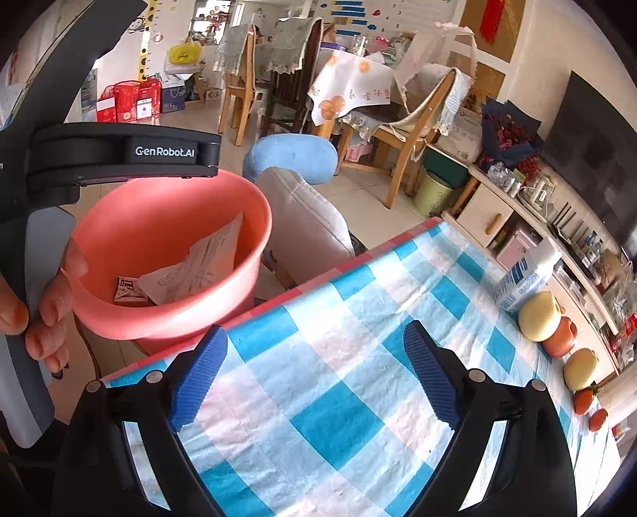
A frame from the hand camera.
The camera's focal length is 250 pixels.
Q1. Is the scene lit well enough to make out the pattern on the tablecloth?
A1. Yes, the lighting is bright and the checks on the cloth show clearly.

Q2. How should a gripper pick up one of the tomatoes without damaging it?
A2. Close on it slowly and gently, because a tight squeeze could bruise or split it.

Q3. What's the camera's distance to the carton at pixel x=521, y=282 (centimeters)?
A3. 26.2

Q4. Depth estimate for the surface at x=167, y=230, please. Use centimeters.
A4. 28.4

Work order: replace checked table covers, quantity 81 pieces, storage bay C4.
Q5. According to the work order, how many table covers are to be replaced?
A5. 81 pieces

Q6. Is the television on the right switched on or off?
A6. It looks switched off

